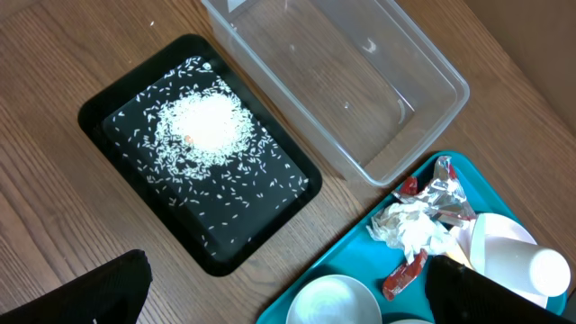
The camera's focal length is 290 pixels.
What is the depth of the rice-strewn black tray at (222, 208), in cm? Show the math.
Real size: about 27.5 cm
Opposite edges: (132, 71), (273, 232)
Size in pixels = sqrt((273 - 132)^2 + (232 - 71)^2) = 214 px
Depth = focal length * real size / size in pixels = 290 * 27.5 / 214 = 37.3 cm
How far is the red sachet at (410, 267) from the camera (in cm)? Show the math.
Real size: about 8.2 cm
Opposite edges: (383, 294), (427, 253)
Size in pixels = sqrt((427 - 383)^2 + (294 - 253)^2) = 60 px
Depth = focal length * real size / size in pixels = 290 * 8.2 / 60 = 39.6 cm
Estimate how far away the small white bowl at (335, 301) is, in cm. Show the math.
Real size: about 10.4 cm
Opposite edges: (294, 299), (374, 299)
Size in pixels = 374 - 294 = 80 px
Depth = focal length * real size / size in pixels = 290 * 10.4 / 80 = 37.7 cm
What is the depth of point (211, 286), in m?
0.380
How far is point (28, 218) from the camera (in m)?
0.358
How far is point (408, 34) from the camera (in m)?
0.371
